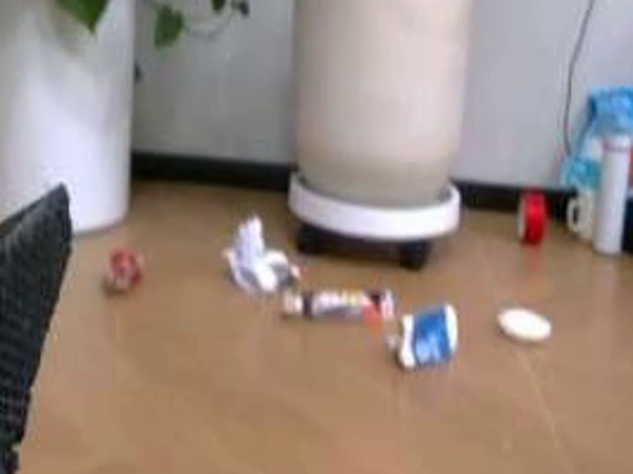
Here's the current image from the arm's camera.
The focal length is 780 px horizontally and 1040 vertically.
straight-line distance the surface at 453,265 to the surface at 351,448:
0.73 metres
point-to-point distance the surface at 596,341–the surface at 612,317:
0.14 metres
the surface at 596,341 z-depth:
1.39 metres
